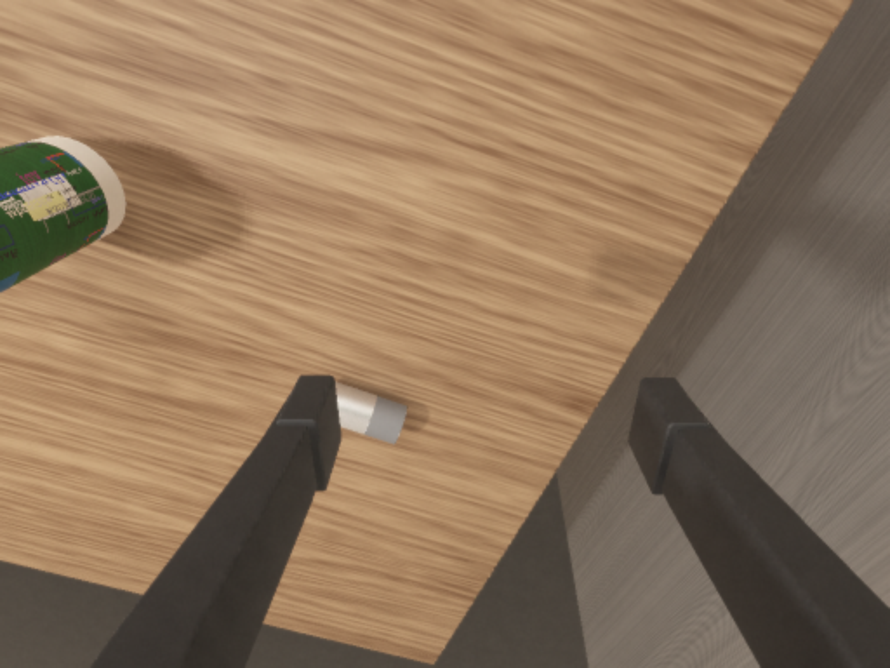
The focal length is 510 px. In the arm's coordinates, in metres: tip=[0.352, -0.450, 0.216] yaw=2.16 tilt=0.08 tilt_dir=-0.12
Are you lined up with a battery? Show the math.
Battery: pixel (369, 413)
Spot straight below the gripper: (484, 237)
Offset right in the image ~ -0.067 m
Offset up in the image ~ -0.108 m
Image right, in the arm's axes = (cos(yaw), sin(yaw)) = (cos(2.16), sin(2.16)) = (-0.556, 0.831)
Image up, in the arm's axes = (-sin(yaw), cos(yaw)) = (-0.831, -0.556)
Move = offset right * image right + offset up * image up = -0.067 * (-0.556, 0.831) + (-0.108) * (-0.831, -0.556) = (0.127, 0.004) m
Goal = tip + move = (0.352, -0.450) + (0.127, 0.004) = (0.479, -0.446) m
Distance to move = sqrt(0.127**2 + 0.004**2) = 0.127 m
Lined up (within 0.02 m)? 0.127 >= 0.02, so no
